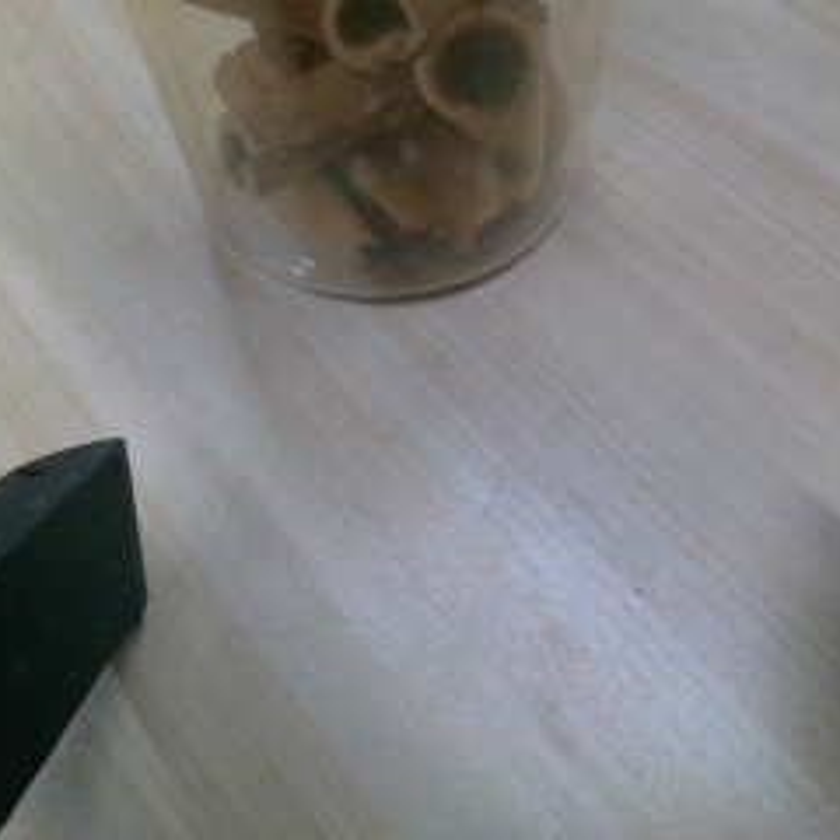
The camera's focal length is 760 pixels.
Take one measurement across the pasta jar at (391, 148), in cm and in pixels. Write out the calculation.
Actual size ≈ 5.8 cm
Edges: (183, 148), (579, 148)
Apparent size = 579 - 183 = 396 px
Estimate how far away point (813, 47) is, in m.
0.145
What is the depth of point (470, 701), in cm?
9.1
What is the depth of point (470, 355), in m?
0.113
